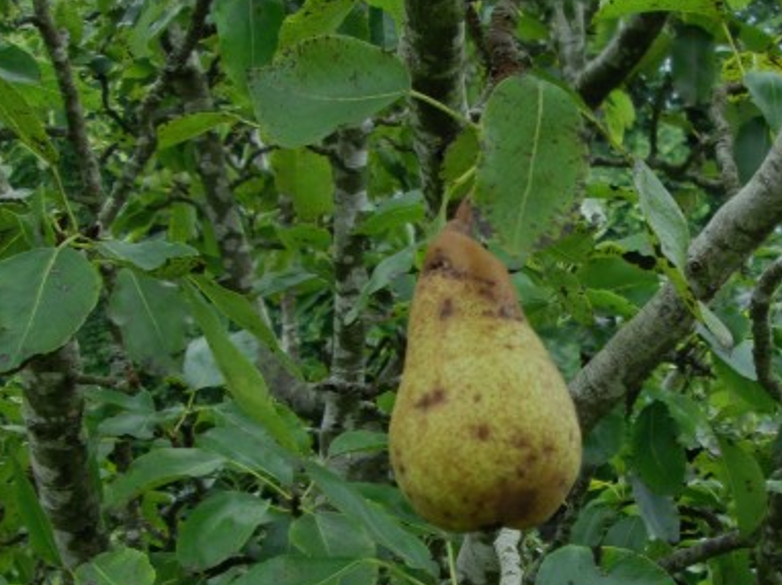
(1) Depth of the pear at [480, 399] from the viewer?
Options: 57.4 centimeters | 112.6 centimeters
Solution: 57.4 centimeters
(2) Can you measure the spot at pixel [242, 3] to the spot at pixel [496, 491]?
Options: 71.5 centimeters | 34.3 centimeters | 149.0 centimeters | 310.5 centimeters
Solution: 34.3 centimeters
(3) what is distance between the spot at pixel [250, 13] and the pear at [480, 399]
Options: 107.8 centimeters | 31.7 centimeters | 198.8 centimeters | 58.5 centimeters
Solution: 31.7 centimeters
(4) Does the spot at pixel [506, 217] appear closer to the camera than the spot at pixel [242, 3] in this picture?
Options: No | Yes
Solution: Yes
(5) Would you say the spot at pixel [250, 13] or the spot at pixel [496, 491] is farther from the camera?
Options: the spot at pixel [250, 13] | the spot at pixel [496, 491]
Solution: the spot at pixel [250, 13]
